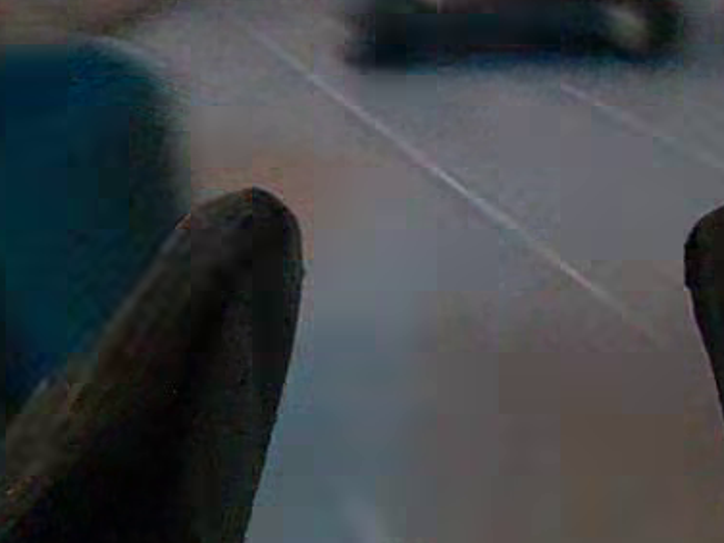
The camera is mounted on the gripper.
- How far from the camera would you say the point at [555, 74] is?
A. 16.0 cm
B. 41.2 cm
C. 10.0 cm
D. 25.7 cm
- B
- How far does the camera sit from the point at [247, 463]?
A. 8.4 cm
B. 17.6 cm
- A
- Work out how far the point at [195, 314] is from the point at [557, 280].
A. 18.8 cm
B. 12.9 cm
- A
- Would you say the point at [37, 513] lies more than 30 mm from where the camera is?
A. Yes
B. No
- A
